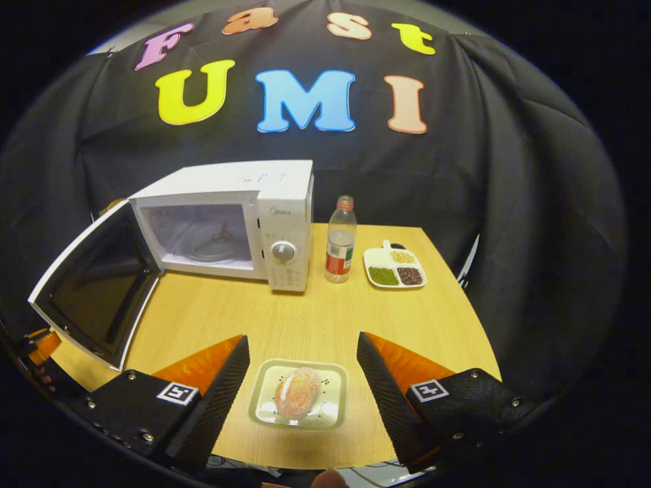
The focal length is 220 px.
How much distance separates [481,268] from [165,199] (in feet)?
3.092

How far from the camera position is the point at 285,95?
542 millimetres

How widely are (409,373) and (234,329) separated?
14.46 inches

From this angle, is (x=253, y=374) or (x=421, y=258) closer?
(x=253, y=374)

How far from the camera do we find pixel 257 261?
44.3 centimetres

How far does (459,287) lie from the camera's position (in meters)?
0.486

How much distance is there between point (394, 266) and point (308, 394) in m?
0.399

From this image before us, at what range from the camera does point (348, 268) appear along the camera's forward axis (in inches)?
19.08

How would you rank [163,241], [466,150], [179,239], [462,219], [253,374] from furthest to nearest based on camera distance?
[462,219]
[466,150]
[179,239]
[163,241]
[253,374]

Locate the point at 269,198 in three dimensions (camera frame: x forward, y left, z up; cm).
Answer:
(33.1, 8.8, 8.4)

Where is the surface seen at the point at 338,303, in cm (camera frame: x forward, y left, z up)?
(44.5, -3.0, -14.2)

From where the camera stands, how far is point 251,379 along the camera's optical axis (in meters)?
0.273

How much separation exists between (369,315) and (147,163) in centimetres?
94.1

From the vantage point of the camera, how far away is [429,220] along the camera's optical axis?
80.0cm

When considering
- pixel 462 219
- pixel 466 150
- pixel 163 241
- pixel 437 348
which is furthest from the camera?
pixel 462 219

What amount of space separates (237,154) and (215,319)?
58.7cm

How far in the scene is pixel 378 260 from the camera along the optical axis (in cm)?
55.5

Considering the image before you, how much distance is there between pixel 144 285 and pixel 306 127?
70.2cm

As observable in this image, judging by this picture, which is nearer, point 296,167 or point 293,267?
point 293,267

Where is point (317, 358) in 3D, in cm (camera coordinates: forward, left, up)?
(32.6, 0.8, -22.3)

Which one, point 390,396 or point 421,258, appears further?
point 421,258

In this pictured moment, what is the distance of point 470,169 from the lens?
0.663m

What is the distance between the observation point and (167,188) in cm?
38.8
